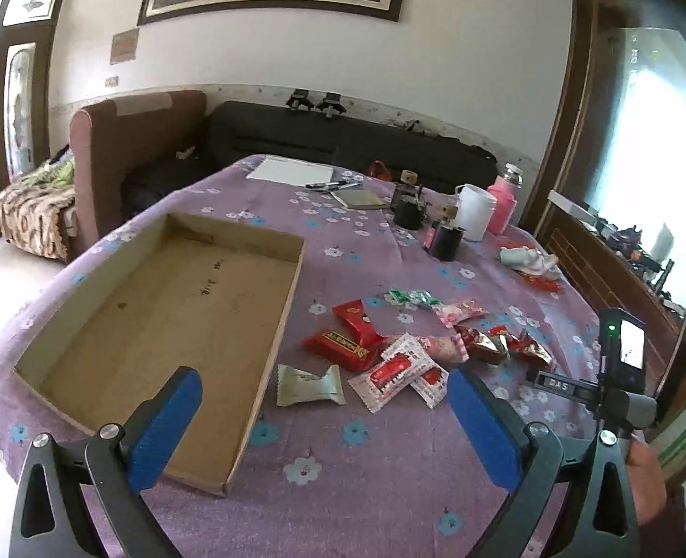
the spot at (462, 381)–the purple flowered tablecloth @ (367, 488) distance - 13.4 cm.
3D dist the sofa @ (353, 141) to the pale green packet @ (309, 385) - 151.1 cm.
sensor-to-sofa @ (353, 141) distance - 147.2 cm.
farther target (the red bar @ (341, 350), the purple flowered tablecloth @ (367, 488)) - The red bar.
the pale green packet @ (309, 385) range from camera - 21.5 cm.
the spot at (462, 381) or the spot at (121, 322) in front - The spot at (462, 381).
